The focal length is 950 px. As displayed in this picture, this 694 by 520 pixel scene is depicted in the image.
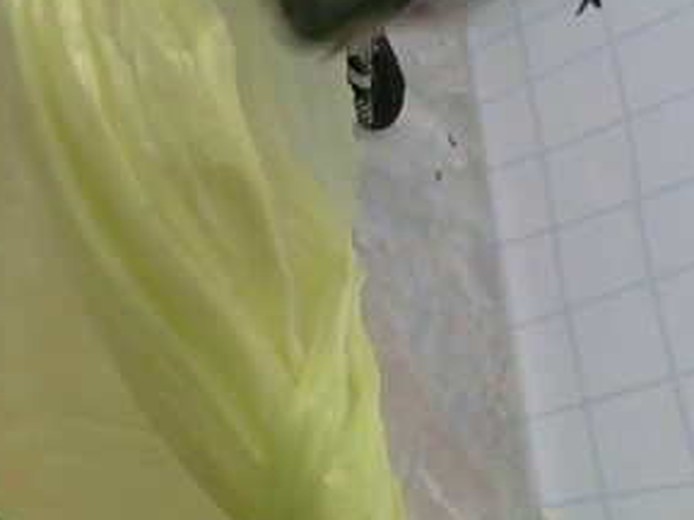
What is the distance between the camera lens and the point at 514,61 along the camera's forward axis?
86.3 cm

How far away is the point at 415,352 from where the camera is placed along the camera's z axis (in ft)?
2.035

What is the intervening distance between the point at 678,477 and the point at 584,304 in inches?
6.04

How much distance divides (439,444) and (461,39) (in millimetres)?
410

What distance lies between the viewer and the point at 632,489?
2.209 feet

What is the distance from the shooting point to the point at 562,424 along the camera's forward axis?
724mm

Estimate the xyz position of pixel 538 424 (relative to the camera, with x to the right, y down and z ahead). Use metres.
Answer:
(0.149, 0.130, 0.737)

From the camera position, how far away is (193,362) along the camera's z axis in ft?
0.289

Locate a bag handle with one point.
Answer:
(266, 345)

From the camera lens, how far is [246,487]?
86 millimetres

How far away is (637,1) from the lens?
797 mm

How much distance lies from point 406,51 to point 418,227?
0.544 ft

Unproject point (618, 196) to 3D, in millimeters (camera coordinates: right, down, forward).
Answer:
(214, -50, 754)

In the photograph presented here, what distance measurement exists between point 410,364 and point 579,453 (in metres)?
0.181

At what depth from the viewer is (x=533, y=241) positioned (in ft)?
2.601
